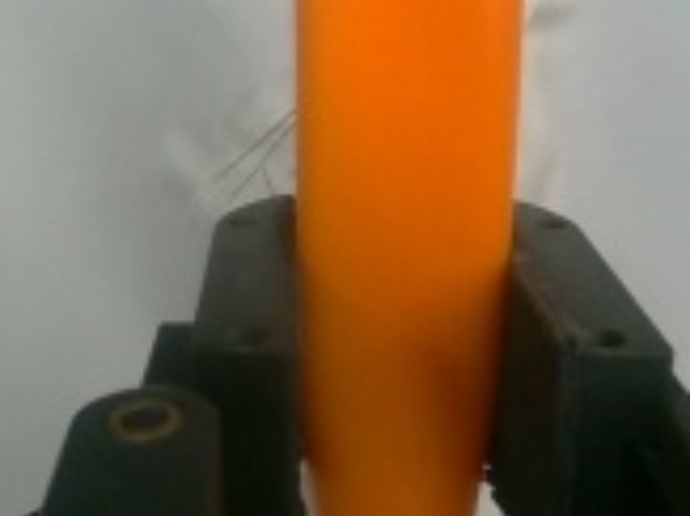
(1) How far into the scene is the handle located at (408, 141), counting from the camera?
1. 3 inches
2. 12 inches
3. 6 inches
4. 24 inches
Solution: 1.
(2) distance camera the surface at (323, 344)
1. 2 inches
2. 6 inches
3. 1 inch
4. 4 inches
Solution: 4.
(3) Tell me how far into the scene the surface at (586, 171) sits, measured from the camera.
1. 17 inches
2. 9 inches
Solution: 2.
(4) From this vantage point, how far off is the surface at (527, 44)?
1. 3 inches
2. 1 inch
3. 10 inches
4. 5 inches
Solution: 3.
